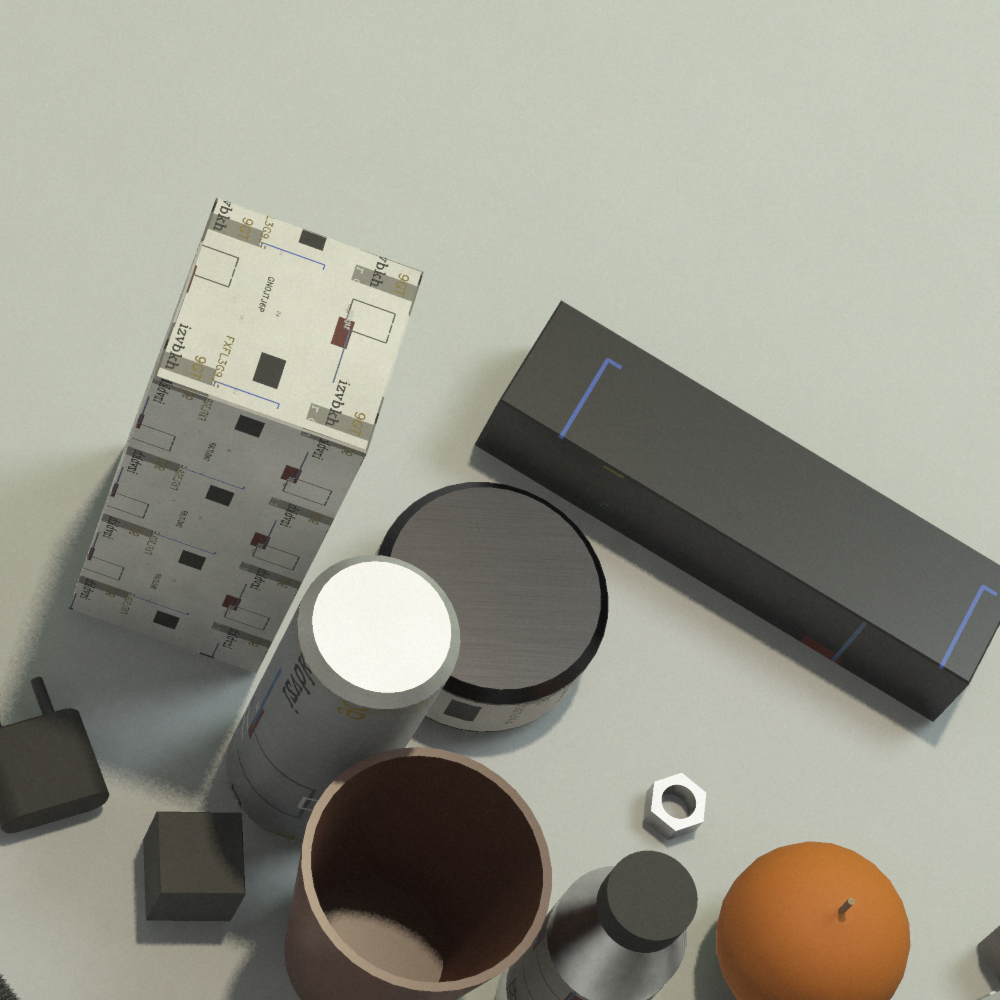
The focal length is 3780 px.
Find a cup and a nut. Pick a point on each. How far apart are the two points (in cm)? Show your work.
Cup: pixel (415, 881), depth ≈ 129.5 cm
Nut: pixel (685, 793), depth ≈ 134.2 cm
Gap across the image ≈ 9.8 cm
Depth gap = 134.2 - 129.5 = 4.7 cm
Straight-line distance = √(gap across the image² + depth gap²) = √(9.8² + 4.7²) = 10.9 cm
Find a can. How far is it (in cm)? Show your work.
Pixel: (506, 599)
Edges: (465, 483), (537, 718)
Apparent size = √((537 - 465)² + (718 - 483)²) = 246 px
Actual size ≈ 8.7 cm
Depth = focal length × actual size / apparent size = 3780 × 8.7 / 246 = 133.7 cm
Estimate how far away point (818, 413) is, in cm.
142.8
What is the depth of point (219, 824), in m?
1.269
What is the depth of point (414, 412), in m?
1.385
